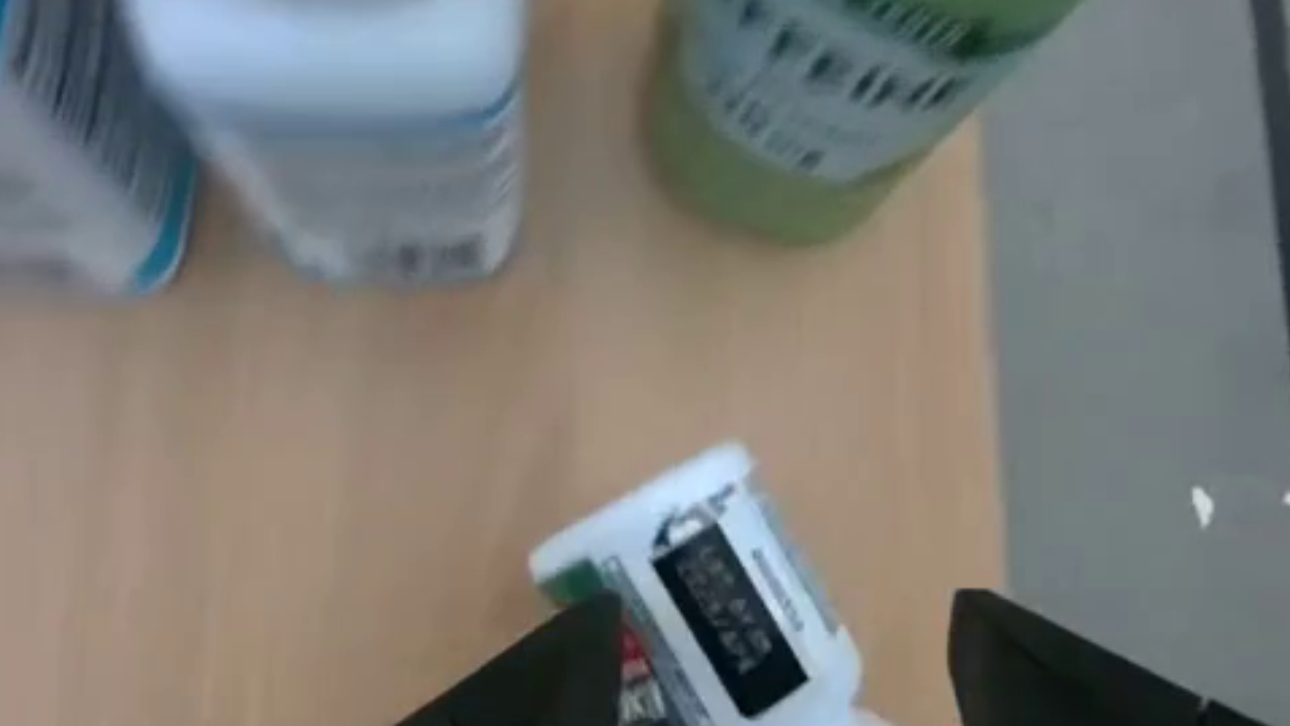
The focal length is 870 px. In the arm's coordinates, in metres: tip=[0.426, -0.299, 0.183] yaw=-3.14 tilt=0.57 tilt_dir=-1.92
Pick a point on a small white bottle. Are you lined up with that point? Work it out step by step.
Small white bottle: at (738, 670)
Spot straight below the gripper: (771, 619)
Gap right in the picture ~ -0.005 m
Gap up in the picture ~ -0.007 m
Picture right, in the arm's axes = (cos(yaw), sin(yaw)) = (cos(-3.14), sin(-3.14)) = (-1.000, -0.002)
Picture up, in the arm's axes = (-sin(yaw), cos(yaw)) = (0.002, -1.000)
Move = gap right * picture right + gap up * picture up = -0.005 * (-1.000, -0.002) + (-0.007) * (0.002, -1.000) = (0.005, 0.007) m
New position = tip + move = (0.426, -0.299) + (0.005, 0.007) = (0.431, -0.292) m
Length of the move = sqrt(0.005**2 + 0.007**2) = 0.009 m
Lined up (within 0.02 m)? 0.009 < 0.02, so yes
